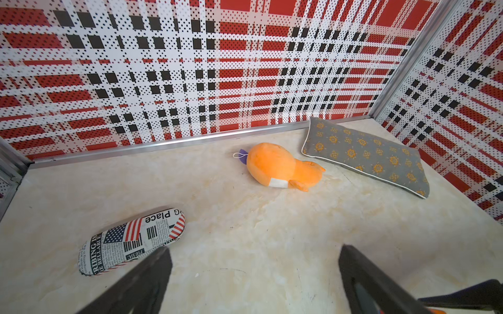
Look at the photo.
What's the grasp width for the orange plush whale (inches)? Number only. 3.3
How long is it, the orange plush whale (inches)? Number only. 7.2
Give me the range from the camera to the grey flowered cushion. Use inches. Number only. 20.5
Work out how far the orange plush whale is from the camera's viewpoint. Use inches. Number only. 15.7
